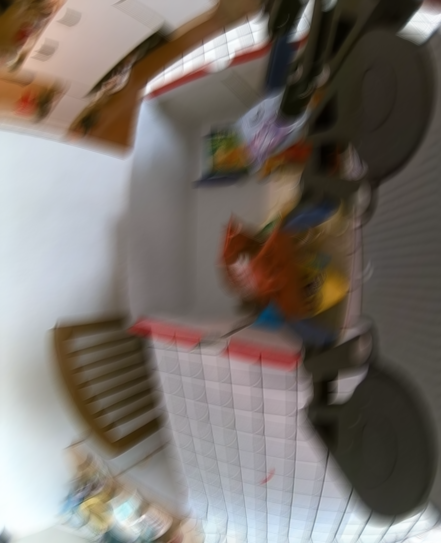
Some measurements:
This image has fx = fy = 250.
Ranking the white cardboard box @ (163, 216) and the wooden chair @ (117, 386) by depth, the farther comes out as the wooden chair.
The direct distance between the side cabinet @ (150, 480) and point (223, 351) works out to 579mm.
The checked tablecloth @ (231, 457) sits 329mm from the camera.
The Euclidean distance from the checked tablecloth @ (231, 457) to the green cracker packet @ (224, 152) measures 440mm.
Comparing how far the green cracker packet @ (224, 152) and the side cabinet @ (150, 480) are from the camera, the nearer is the green cracker packet.
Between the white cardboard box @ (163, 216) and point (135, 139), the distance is 100mm.
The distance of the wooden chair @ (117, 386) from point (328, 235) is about 813mm.
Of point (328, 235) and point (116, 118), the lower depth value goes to point (328, 235).
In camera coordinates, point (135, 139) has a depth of 245mm.
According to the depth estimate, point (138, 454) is 663mm from the camera.
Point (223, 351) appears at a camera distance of 327mm.
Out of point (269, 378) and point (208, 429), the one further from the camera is point (208, 429).
